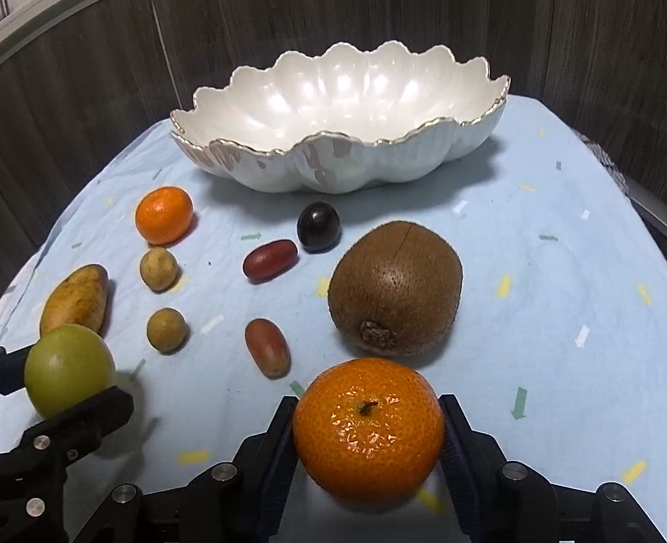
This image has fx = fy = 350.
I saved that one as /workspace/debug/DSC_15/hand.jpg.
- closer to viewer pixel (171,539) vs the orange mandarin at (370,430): Pixel (171,539).
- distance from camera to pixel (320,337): 16.9cm.
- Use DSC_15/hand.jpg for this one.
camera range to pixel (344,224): 22.9cm.
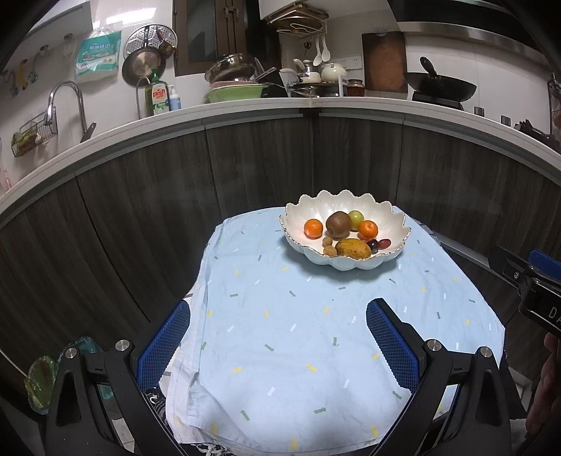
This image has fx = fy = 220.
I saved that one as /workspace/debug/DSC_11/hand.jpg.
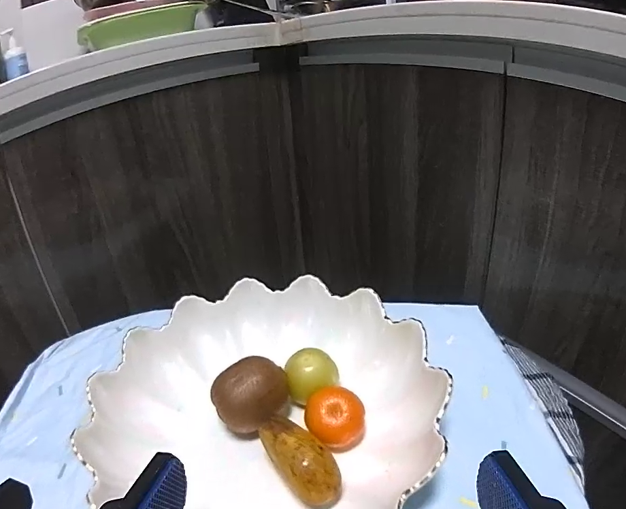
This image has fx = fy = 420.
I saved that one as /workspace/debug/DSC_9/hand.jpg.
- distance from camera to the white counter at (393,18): 42.4cm.
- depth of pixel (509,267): 44.1cm.
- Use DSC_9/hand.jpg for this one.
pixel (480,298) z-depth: 49.0cm.
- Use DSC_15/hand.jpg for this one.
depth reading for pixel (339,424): 8.8cm.
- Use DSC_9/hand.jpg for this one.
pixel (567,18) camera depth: 27.1cm.
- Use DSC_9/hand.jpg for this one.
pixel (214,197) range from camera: 65.3cm.
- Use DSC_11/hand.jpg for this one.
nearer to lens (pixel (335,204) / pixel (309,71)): Pixel (335,204).
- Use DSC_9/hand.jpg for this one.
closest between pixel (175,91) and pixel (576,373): Pixel (576,373).
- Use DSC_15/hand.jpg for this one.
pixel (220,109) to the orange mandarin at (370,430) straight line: 34.1cm.
